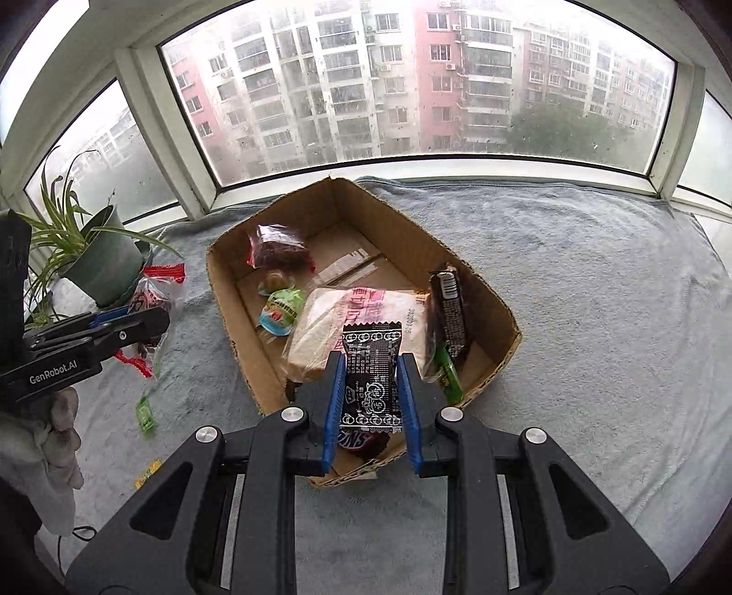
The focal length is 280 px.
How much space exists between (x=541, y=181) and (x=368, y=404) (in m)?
0.407

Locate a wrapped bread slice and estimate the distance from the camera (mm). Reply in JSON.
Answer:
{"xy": [362, 311], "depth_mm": 208}

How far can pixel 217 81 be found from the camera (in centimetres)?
26.4

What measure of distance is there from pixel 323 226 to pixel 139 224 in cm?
42.7

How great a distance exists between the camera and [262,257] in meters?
0.257

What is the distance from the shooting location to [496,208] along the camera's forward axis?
1.061ft

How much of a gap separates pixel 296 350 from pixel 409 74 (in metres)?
0.343

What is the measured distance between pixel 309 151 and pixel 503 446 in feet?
1.347

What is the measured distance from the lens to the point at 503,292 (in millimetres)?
250

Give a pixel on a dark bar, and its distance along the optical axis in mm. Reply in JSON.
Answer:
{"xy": [449, 311], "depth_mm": 192}

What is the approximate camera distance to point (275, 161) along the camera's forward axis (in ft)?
1.246

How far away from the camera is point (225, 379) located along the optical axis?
0.234 m

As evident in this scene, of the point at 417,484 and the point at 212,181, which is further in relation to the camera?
the point at 212,181

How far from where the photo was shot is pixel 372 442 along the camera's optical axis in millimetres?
166

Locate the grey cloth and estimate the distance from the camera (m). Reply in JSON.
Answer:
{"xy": [595, 298], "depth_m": 0.227}

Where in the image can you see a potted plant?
(101,256)

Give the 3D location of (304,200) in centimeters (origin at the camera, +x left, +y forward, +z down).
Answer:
(7.0, 29.6, -9.9)

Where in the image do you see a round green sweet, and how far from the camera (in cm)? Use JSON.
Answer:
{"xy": [279, 311], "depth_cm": 24.2}

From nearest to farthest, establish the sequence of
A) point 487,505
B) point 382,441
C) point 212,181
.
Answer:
point 487,505 < point 382,441 < point 212,181

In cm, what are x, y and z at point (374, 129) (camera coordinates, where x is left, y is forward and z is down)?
(-0.9, 34.5, -22.0)

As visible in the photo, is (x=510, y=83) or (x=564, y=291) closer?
(x=564, y=291)

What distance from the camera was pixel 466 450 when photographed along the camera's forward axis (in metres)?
0.062

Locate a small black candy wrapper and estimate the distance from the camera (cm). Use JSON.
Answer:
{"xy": [372, 375], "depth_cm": 11.9}
